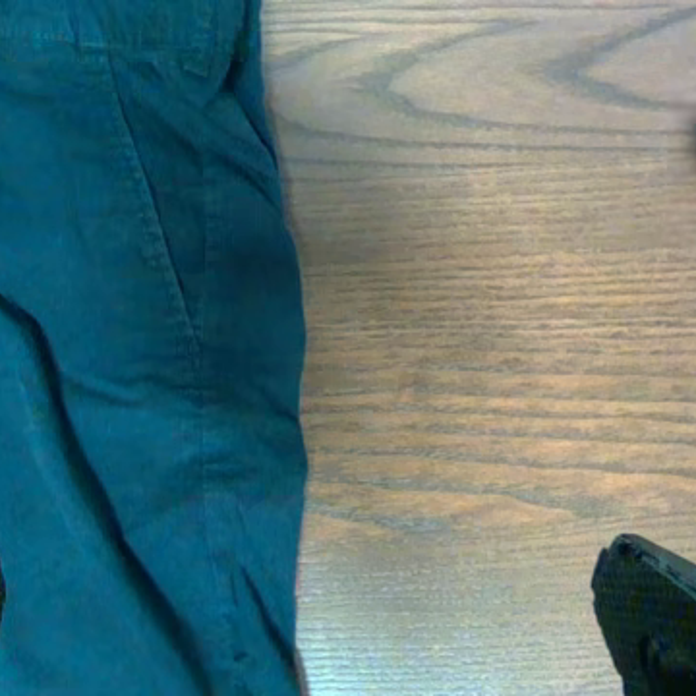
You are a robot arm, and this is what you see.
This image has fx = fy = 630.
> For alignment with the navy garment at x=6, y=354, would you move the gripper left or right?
left
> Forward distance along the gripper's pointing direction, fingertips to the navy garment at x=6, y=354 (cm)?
16.3
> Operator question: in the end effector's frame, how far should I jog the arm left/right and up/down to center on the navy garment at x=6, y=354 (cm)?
left: 12.2, down: 4.5
